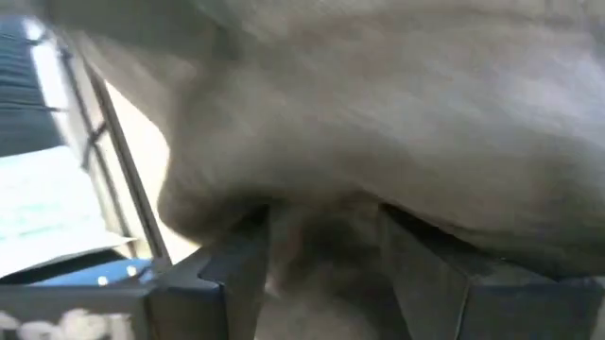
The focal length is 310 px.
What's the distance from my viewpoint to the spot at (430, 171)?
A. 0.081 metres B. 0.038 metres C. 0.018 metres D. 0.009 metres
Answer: A
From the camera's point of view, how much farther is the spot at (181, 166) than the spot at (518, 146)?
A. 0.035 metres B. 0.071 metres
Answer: A
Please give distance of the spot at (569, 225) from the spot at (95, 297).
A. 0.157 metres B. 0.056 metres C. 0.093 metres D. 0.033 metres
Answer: C
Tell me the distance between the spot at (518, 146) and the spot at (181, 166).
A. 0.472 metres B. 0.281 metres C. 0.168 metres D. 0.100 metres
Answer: D
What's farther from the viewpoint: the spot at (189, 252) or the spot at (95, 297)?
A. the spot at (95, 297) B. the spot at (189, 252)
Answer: B
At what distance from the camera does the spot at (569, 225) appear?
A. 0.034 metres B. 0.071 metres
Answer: B
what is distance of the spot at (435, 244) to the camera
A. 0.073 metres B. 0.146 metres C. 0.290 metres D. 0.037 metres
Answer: A
